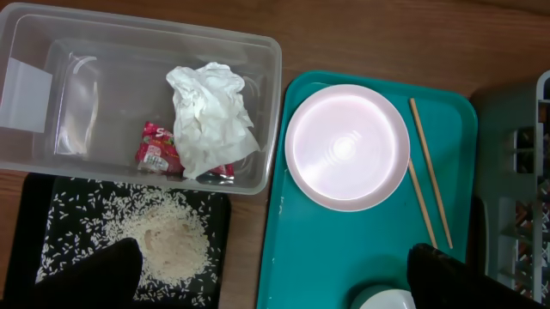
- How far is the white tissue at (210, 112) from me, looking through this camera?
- About 37.4 cm
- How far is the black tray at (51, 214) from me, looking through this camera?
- About 39.1 cm
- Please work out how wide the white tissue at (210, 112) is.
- About 9.8 cm
